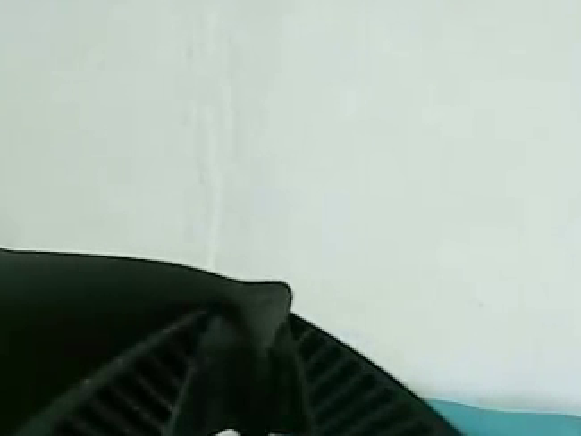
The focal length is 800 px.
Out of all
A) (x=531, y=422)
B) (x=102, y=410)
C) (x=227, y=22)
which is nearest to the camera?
(x=102, y=410)

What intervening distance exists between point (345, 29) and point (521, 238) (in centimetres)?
11.5

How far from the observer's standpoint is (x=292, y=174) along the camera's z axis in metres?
0.320

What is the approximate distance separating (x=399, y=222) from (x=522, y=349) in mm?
68

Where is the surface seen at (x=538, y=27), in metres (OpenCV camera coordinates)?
(0.113, -0.087, 0.366)

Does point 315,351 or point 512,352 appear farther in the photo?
point 512,352

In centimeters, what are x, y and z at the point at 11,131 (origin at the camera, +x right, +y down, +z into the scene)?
(-10.5, -3.3, 30.4)

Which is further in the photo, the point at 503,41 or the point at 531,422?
the point at 503,41

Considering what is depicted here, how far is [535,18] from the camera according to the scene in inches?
14.47

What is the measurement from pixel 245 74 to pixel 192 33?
0.028m

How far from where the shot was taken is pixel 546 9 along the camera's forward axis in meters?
0.371

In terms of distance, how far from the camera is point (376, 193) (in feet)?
1.062

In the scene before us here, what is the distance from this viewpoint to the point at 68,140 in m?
0.307

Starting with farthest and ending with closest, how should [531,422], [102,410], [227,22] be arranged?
[227,22]
[531,422]
[102,410]

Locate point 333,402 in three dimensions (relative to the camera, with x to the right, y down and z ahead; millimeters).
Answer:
(6, 25, 110)

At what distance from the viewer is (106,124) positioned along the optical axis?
31.2cm

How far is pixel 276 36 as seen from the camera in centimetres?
33.9

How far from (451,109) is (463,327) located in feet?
0.309

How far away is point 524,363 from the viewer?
0.311 meters

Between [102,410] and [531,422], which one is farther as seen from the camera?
[531,422]

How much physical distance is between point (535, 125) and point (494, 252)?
0.064 meters

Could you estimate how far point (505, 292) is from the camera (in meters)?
0.320

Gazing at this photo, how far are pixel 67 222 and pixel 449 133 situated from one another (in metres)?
0.160
